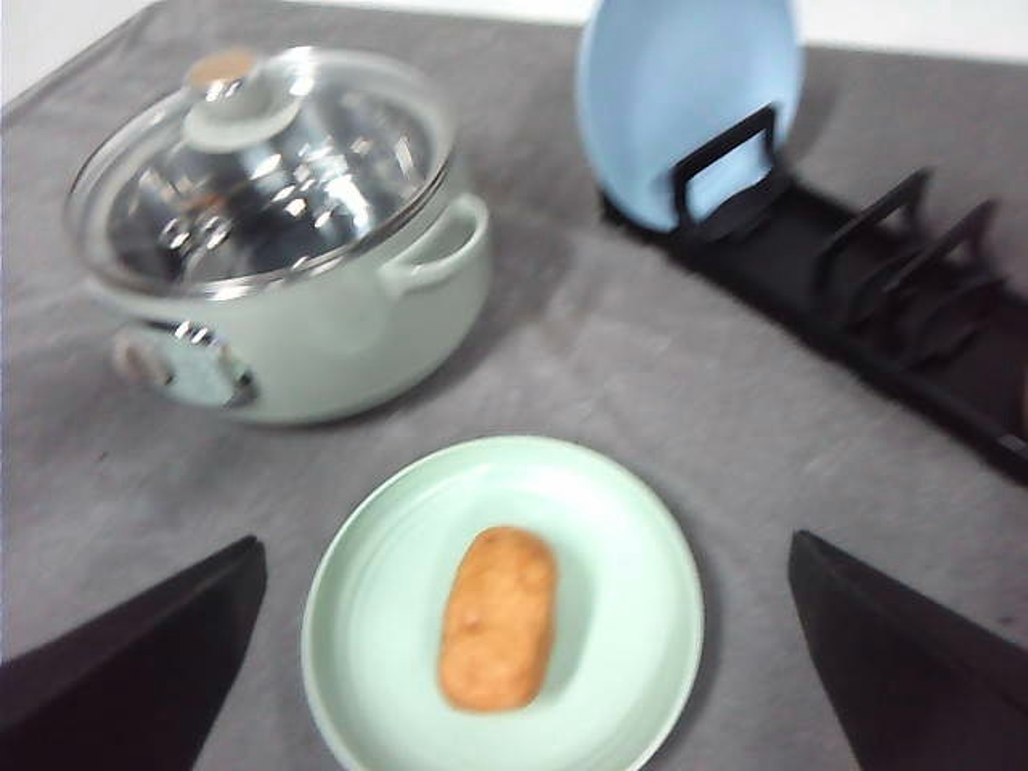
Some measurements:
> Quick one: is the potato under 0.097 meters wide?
Yes.
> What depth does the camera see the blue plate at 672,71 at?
0.509 meters.
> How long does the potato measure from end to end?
0.085 meters.
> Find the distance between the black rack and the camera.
0.479 meters.
